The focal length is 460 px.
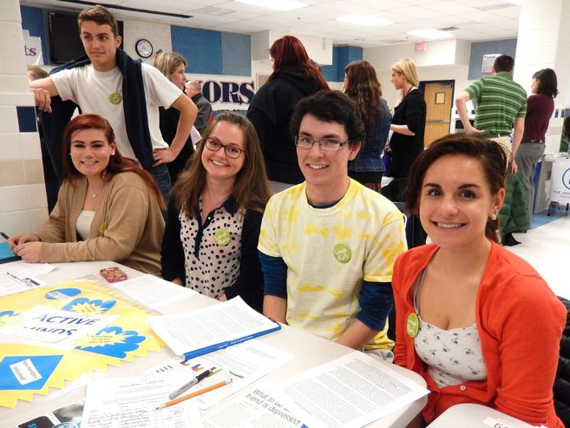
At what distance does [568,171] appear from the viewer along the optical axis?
5.55 metres

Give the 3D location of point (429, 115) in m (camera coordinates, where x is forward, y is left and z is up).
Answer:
(12.00, -3.76, 2.56)

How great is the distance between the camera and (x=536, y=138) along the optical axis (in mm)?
4870

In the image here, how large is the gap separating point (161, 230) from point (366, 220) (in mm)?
1078

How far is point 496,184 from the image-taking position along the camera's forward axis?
45.6 inches

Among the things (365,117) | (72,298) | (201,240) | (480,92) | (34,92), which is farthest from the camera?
(480,92)

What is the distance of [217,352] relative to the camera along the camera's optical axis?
3.76ft

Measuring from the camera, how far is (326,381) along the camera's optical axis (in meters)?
1.03

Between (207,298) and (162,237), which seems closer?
(207,298)

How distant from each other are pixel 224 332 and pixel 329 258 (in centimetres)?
42

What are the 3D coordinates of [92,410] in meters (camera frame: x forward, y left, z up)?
(0.93, 0.39, -0.40)

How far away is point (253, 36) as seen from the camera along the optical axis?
9675 millimetres

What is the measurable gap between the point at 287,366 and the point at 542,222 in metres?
5.33

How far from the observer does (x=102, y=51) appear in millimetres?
2356

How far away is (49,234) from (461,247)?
71.3 inches

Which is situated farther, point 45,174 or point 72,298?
point 45,174

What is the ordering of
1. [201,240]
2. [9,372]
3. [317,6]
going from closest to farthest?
[9,372] → [201,240] → [317,6]

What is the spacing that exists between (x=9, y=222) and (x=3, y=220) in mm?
31

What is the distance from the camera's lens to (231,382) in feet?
3.34

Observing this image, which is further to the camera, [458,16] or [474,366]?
[458,16]

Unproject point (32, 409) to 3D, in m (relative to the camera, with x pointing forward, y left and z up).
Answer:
(0.95, 0.52, -0.40)

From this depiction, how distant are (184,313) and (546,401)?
37.0 inches

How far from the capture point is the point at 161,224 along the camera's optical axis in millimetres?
2126
